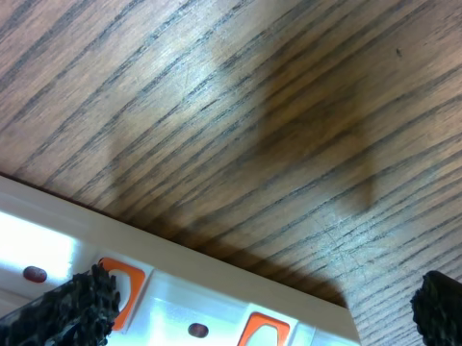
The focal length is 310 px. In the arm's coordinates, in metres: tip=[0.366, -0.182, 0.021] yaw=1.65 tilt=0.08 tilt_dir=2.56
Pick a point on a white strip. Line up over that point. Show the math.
White strip: pixel (166, 294)
Where the gripper would land: (266, 238)
Gap right in the image ≈ -0.033 m
Gap up in the image ≈ -0.007 m
Image right, in the arm's axes = (cos(yaw), sin(yaw)) = (cos(1.65), sin(1.65)) = (-0.079, 0.997)
Image up, in the arm's axes = (-sin(yaw), cos(yaw)) = (-0.997, -0.079)
Move = gap right × image right + gap up × image up = -0.033 × (-0.079, 0.997) + (-0.007) × (-0.997, -0.079) = (0.010, -0.032) m
Target = tip + move = (0.366, -0.182) + (0.010, -0.032) = (0.376, -0.214) m
Length of the move = √(0.010² + (-0.032)²) = 0.034 m
Lined up before the move (within 0.02 m)? 0.034 ≥ 0.02, so no
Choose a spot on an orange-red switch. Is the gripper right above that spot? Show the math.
Orange-red switch: pixel (125, 279)
Where the gripper would land: (266, 238)
Gap right in the image ≈ -0.045 m
Gap up in the image ≈ -0.001 m
Image right, in the arm's axes = (cos(yaw), sin(yaw)) = (cos(1.65), sin(1.65)) = (-0.079, 0.997)
Image up, in the arm's axes = (-sin(yaw), cos(yaw)) = (-0.997, -0.079)
Move = gap right × image right + gap up × image up = -0.045 × (-0.079, 0.997) + (-0.001) × (-0.997, -0.079) = (0.005, -0.045) m
Target = tip + move = (0.366, -0.182) + (0.005, -0.045) = (0.371, -0.227) m
Length of the move = √(0.005² + (-0.045)²) = 0.045 m
Lined up (within 0.02 m)? 0.045 ≥ 0.02, so no
